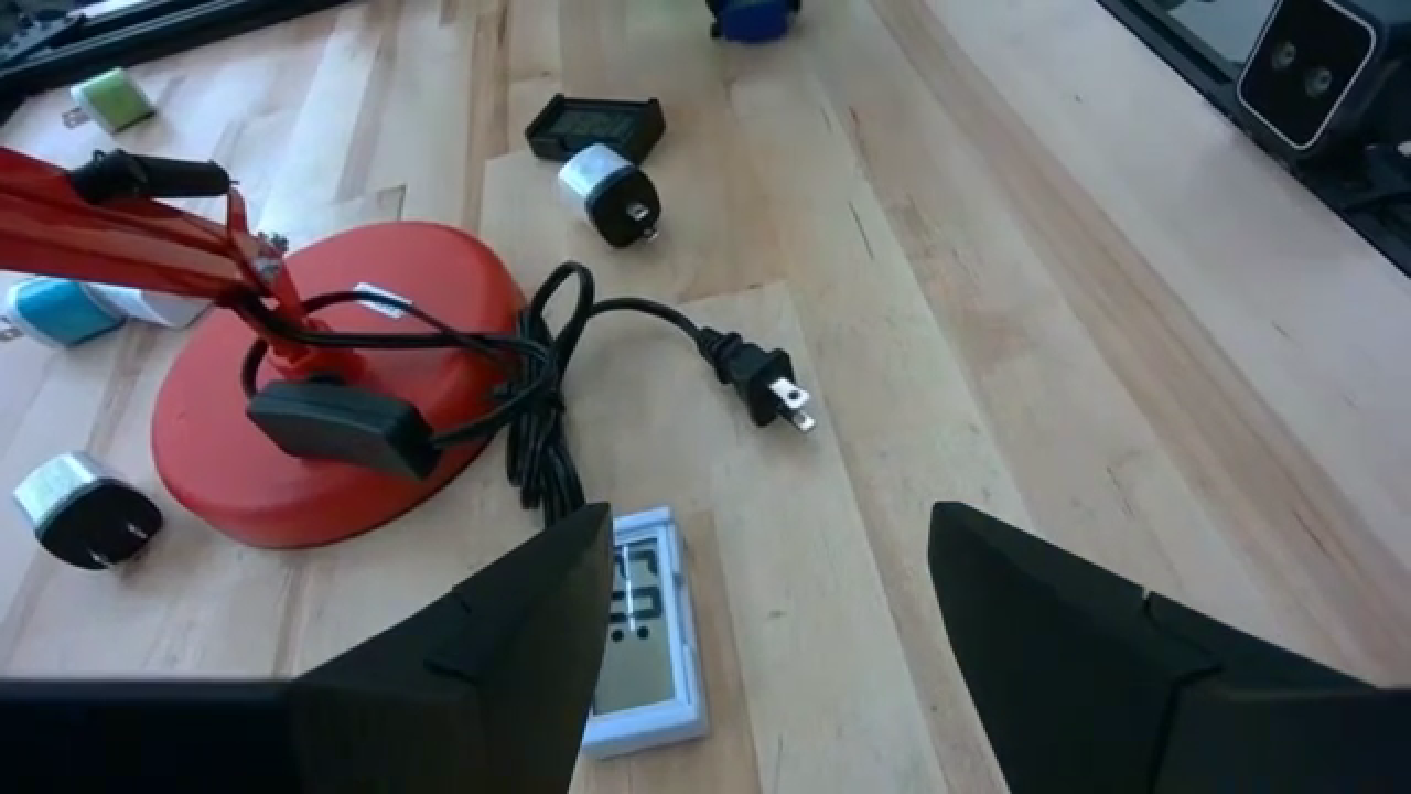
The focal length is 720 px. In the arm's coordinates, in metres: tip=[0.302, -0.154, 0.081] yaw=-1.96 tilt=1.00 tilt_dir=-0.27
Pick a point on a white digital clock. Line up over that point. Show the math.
White digital clock: pixel (640, 625)
Spot straight below the gripper: (819, 696)
Gap right in the picture ≈ -0.045 m
Gap up in the picture ≈ 0.017 m
Picture right, in the arm's axes = (cos(yaw), sin(yaw)) = (cos(-1.96), sin(-1.96)) = (-0.379, -0.925)
Picture up, in the arm's axes = (-sin(yaw), cos(yaw)) = (0.925, -0.379)
Move = gap right · picture right + gap up · picture up = -0.045 · (-0.379, -0.925) + 0.017 · (0.925, -0.379) = (0.033, 0.035) m
Goal = tip + move = (0.302, -0.154) + (0.033, 0.035) = (0.335, -0.119) m
Length of the move = √(0.033² + 0.035²) = 0.048 m
Lined up before the move (within 0.02 m)? 0.048 ≥ 0.02, so no
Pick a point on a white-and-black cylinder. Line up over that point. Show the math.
White-and-black cylinder: pixel (605, 188)
Spot straight below the gripper: (819, 696)
Gap right in the picture ≈ -0.067 m
Gap up in the picture ≈ 0.193 m
Picture right, in the arm's axes = (cos(yaw), sin(yaw)) = (cos(-1.96), sin(-1.96)) = (-0.379, -0.925)
Picture up, in the arm's axes = (-sin(yaw), cos(yaw)) = (0.925, -0.379)
Move = gap right · picture right + gap up · picture up = -0.067 · (-0.379, -0.925) + 0.193 · (0.925, -0.379) = (0.204, -0.011) m
Goal = tip + move = (0.302, -0.154) + (0.204, -0.011) = (0.506, -0.165) m
Length of the move = √(0.204² + (-0.011)²) = 0.204 m
Lined up before the move (within 0.02 m)? 0.204 ≥ 0.02, so no
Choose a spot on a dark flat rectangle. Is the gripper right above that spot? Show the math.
Dark flat rectangle: pixel (594, 117)
Spot straight below the gripper: (819, 696)
Gap right in the picture ≈ -0.086 m
Gap up in the picture ≈ 0.272 m
Picture right, in the arm's axes = (cos(yaw), sin(yaw)) = (cos(-1.96), sin(-1.96)) = (-0.379, -0.925)
Picture up, in the arm's axes = (-sin(yaw), cos(yaw)) = (0.925, -0.379)
Move = gap right · picture right + gap up · picture up = -0.086 · (-0.379, -0.925) + 0.272 · (0.925, -0.379) = (0.284, -0.024) m
Goal = tip + move = (0.302, -0.154) + (0.284, -0.024) = (0.586, -0.178) m
Length of the move = √(0.284² + (-0.024)²) = 0.285 m
Lined up (within 0.02 m)? 0.285 ≥ 0.02, so no
